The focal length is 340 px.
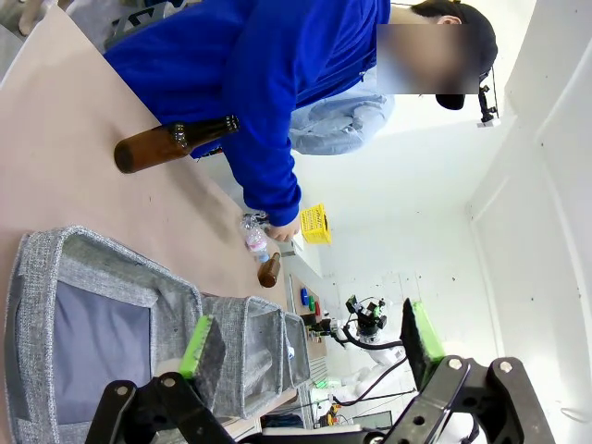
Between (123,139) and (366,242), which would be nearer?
(123,139)

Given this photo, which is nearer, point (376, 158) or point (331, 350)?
point (376, 158)

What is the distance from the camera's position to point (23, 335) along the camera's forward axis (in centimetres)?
20.5

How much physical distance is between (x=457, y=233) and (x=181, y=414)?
13.152 feet

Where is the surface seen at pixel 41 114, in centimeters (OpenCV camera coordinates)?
(-29.9, -13.2, 29.3)

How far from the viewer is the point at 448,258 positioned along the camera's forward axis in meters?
3.585

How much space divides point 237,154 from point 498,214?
2987 mm

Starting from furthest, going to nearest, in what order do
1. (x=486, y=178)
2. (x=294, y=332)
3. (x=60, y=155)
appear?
(x=486, y=178) > (x=294, y=332) > (x=60, y=155)

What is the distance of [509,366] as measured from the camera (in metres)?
0.088

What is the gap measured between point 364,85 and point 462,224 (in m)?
3.005

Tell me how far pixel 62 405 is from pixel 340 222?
145.85 inches

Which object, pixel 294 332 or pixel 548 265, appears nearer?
pixel 294 332

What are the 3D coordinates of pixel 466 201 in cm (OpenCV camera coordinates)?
(188.7, -29.2, 340.4)

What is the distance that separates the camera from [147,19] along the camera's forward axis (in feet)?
5.390

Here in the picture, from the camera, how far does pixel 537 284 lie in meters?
2.239

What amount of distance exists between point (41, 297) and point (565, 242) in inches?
101.30

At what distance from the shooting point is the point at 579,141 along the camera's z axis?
1415 mm

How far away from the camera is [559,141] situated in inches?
63.85

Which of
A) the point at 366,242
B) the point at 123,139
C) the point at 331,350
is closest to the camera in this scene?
the point at 123,139

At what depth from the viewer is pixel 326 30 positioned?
50.4 centimetres

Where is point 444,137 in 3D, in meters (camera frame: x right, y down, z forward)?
(1.129, -0.690, 2.340)

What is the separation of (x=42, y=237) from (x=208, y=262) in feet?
1.535

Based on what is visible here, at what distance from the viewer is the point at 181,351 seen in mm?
464
